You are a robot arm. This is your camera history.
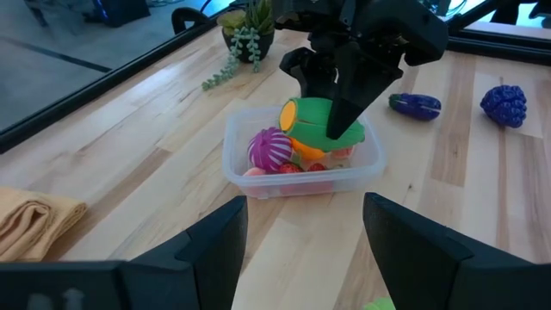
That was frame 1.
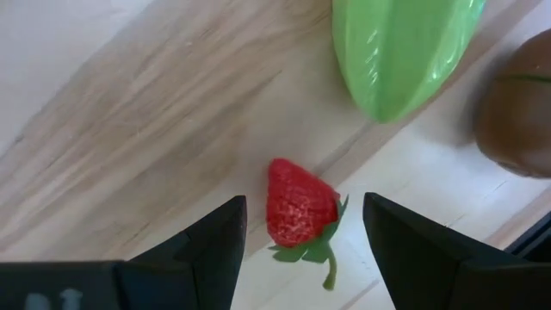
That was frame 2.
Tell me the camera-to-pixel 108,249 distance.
roughly 11.5 centimetres
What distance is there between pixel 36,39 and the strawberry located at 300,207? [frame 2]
roughly 10.3 centimetres
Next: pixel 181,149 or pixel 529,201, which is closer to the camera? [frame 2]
pixel 181,149
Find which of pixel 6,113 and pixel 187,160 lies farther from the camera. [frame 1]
pixel 6,113
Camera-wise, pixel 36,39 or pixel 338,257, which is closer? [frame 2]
pixel 36,39
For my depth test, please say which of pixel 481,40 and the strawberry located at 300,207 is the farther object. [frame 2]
pixel 481,40
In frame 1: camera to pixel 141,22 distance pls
roughly 331.8 centimetres
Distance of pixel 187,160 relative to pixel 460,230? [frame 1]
roughly 33.2 centimetres
